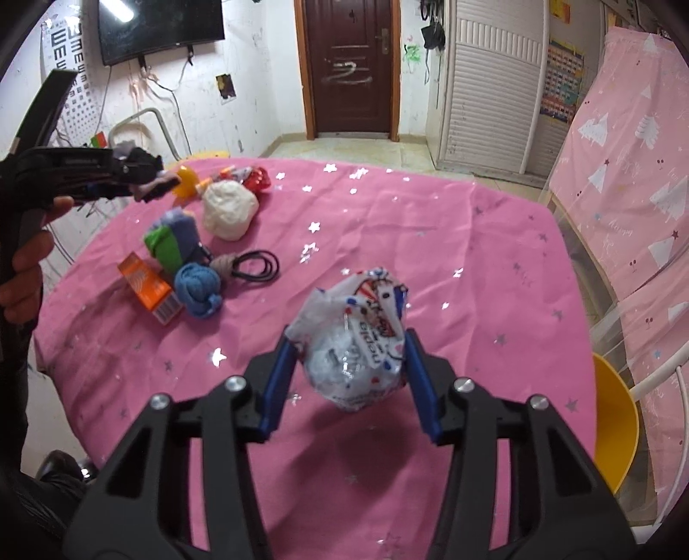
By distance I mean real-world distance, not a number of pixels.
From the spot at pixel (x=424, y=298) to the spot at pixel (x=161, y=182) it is 9.4 in.
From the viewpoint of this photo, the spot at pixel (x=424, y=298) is 6.8 in away.
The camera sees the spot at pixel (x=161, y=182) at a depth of 7.2 in.
